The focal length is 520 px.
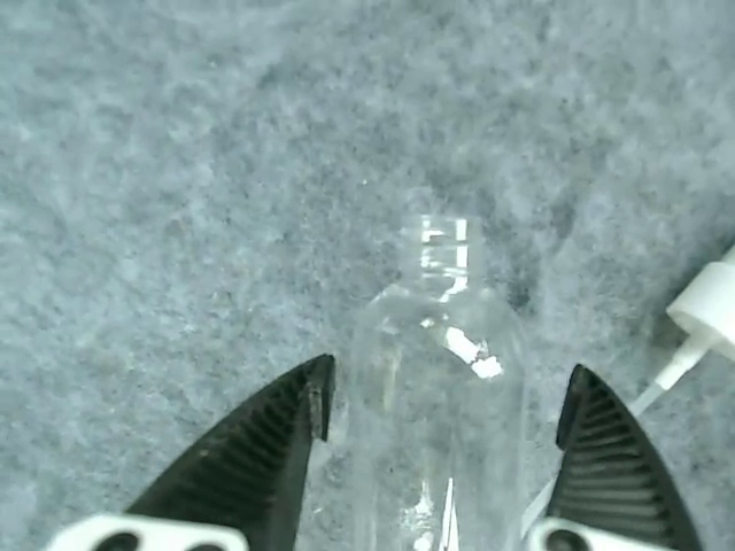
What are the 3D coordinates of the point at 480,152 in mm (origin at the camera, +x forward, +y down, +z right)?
(133, -32, 26)

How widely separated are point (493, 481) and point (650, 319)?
6.4cm

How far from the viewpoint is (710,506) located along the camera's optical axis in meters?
0.16

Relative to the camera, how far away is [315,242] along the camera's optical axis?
135mm

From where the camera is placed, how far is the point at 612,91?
0.13m

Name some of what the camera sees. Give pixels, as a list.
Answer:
- clear bottle (442, 327)

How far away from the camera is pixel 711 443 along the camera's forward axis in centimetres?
15.5

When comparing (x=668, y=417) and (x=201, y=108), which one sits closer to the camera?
(x=201, y=108)

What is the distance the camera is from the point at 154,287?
0.13m

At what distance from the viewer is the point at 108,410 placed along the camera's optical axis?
0.454 feet

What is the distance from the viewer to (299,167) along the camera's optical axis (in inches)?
5.15

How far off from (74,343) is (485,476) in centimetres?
11.8

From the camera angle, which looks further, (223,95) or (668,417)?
(668,417)

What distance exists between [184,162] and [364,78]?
0.05m

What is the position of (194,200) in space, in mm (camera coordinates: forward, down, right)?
(130, -19, -46)

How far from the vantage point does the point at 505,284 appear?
14.1 centimetres

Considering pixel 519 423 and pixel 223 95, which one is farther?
pixel 519 423

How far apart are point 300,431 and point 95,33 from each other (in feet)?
0.34
